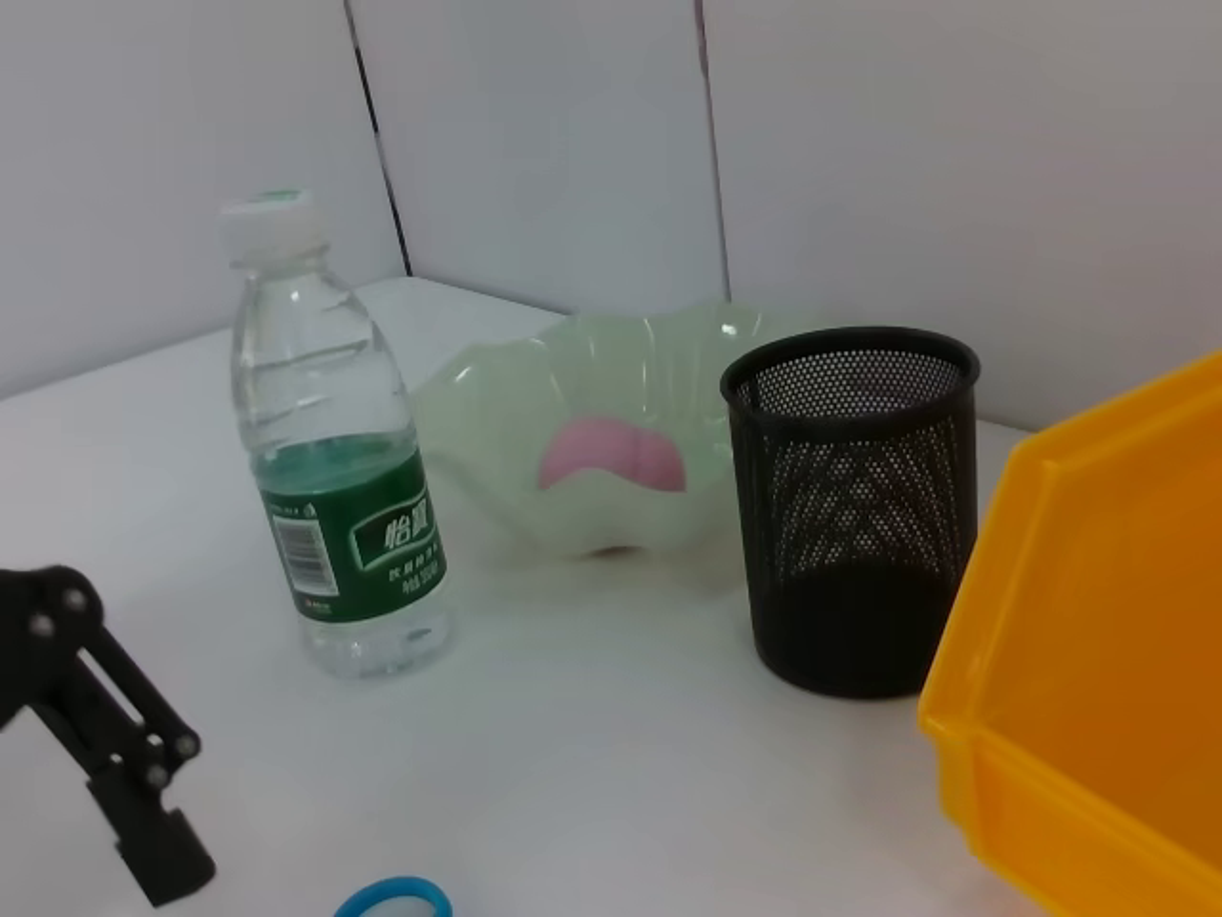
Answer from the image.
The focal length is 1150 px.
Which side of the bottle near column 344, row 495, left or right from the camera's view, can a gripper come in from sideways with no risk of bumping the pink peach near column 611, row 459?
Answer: Left.
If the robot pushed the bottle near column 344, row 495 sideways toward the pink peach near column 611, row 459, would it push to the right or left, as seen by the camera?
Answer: Right.
